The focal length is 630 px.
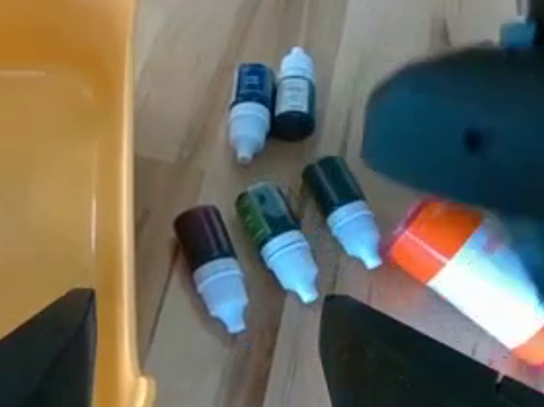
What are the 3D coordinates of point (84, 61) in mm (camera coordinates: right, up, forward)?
(-83, 63, 271)

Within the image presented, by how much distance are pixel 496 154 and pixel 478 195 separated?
1.0 cm

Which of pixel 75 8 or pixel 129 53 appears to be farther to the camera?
pixel 75 8

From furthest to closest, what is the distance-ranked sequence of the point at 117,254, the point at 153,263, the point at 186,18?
the point at 186,18, the point at 153,263, the point at 117,254

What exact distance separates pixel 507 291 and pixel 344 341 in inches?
6.25

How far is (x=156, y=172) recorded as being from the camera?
26.6cm

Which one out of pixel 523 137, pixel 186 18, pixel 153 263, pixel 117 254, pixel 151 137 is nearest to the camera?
pixel 523 137

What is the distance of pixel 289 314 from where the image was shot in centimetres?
24.4

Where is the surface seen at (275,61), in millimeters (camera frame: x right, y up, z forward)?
(1, 70, 315)

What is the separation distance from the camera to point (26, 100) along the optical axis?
0.879 feet

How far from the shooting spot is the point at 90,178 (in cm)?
25.5

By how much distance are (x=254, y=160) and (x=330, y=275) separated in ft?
0.199

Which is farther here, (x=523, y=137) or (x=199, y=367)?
(x=199, y=367)

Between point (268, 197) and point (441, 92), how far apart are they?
0.109 metres

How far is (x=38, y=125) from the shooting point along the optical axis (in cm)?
26.3

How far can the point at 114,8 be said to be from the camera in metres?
0.241

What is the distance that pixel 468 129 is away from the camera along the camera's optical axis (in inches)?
5.88

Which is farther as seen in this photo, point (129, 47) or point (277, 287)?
point (277, 287)

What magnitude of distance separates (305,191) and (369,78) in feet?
0.256

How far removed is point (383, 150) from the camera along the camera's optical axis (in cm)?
16.5

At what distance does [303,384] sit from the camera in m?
0.231

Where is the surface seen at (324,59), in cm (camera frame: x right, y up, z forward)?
(2.5, 7.1, 32.2)
